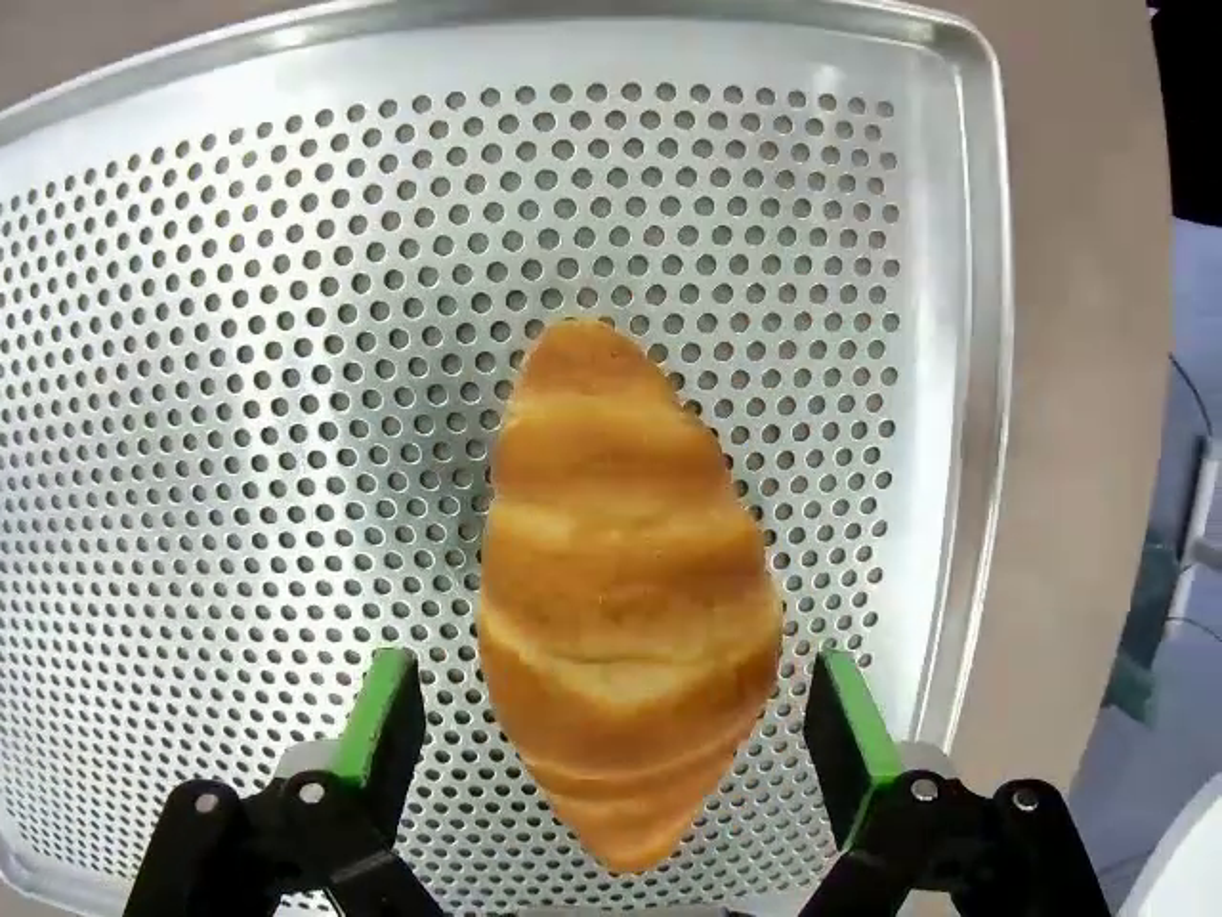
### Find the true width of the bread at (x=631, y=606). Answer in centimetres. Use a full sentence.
To grasp the bread at (x=631, y=606), the gripper must open about 6.3 cm.

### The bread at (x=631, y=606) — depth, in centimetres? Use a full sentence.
The depth of the bread at (x=631, y=606) is 12.8 cm.

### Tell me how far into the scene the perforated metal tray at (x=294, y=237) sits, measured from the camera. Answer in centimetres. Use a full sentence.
Measured from the camera, the perforated metal tray at (x=294, y=237) is 14.9 cm away.

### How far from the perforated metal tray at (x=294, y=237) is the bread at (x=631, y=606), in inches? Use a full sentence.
Between the bread at (x=631, y=606) and the perforated metal tray at (x=294, y=237), the distance is 4.6 in.

